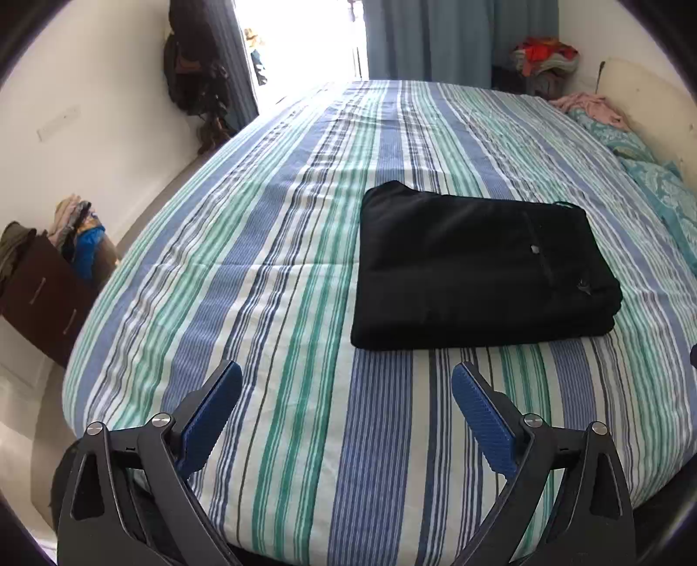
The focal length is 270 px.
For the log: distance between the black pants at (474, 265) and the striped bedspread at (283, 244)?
The 3D distance between the black pants at (474, 265) and the striped bedspread at (283, 244) comes to 25.1 cm.

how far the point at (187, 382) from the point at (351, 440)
The point at (351, 440) lies at a distance from the point at (187, 382) of about 17.9 cm.

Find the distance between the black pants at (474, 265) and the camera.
In camera coordinates, the black pants at (474, 265) has a depth of 24.8 cm.

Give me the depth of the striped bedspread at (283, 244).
Seen from the camera, the striped bedspread at (283, 244) lies at a depth of 36.9 cm.

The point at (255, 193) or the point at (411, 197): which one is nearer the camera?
Of the point at (255, 193) and the point at (411, 197), the shallower in depth is the point at (411, 197).

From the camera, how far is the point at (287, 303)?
The distance from the camera to the point at (287, 303) is 29.3 cm.

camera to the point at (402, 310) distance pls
The depth of the point at (402, 310) is 22.1 cm.

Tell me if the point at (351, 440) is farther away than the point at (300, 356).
No

